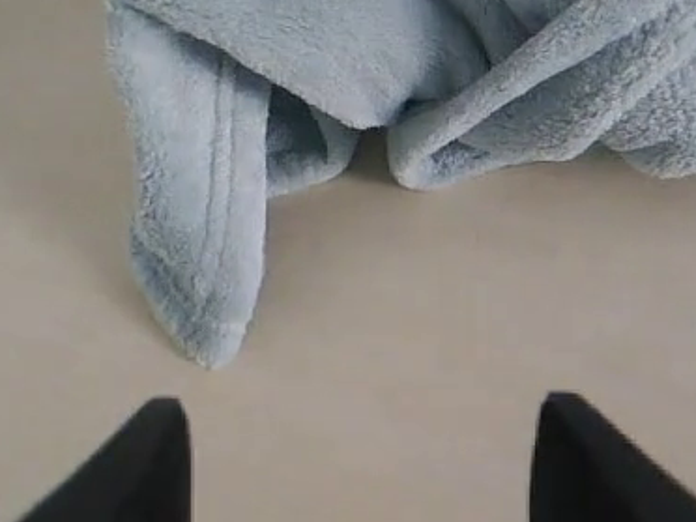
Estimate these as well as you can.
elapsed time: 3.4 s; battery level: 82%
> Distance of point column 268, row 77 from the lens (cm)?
31.7
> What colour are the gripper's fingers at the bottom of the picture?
The gripper's fingers are black.
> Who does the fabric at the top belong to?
I can't tell from the photo who owns the fabric.
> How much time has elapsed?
The elapsed time is 3.4 s.
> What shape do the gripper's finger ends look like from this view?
They look like dark wedges that taper towards the top.
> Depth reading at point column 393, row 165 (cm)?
35.3
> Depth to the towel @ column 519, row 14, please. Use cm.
31.0
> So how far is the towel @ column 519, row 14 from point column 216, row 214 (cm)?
12.6
